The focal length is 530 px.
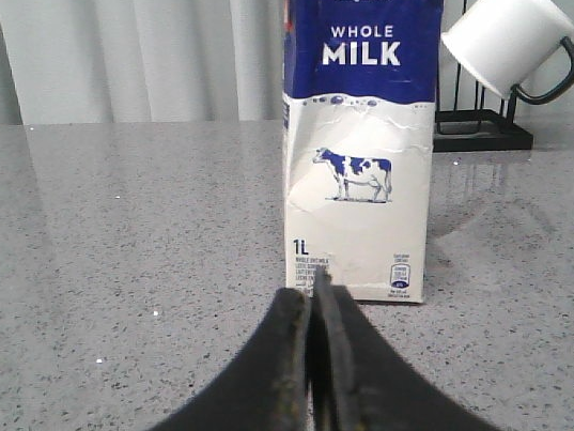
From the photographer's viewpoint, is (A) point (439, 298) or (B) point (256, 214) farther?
(B) point (256, 214)

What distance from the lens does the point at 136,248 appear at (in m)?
0.37

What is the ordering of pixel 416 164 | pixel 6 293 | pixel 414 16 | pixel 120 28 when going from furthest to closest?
pixel 120 28 → pixel 6 293 → pixel 416 164 → pixel 414 16

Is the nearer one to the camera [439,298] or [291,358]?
[291,358]

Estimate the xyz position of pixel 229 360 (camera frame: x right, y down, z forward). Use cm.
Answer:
(-2.7, 6.9, 25.5)

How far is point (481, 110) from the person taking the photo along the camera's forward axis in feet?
2.08

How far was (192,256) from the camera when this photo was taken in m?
0.36

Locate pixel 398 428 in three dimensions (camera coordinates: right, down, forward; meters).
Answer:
(0.013, 0.024, 0.061)

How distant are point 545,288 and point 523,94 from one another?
0.27 m

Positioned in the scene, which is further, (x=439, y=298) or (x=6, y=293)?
(x=6, y=293)

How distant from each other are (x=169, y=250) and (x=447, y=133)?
0.35 metres

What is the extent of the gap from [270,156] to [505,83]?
0.796 ft

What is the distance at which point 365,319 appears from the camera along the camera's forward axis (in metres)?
0.10

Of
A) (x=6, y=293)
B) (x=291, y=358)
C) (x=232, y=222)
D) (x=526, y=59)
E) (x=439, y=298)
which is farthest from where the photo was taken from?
(x=526, y=59)

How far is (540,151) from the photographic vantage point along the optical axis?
0.54 meters

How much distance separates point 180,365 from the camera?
0.833ft

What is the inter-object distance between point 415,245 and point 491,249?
0.336ft

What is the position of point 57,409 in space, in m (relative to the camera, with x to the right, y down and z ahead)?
(-0.097, 0.082, 0.232)

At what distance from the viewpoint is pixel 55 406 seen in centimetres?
23.3

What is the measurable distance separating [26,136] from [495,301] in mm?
593

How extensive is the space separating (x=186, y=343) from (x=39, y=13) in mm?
564

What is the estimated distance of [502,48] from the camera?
1.567 feet

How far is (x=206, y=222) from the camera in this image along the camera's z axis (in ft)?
1.33
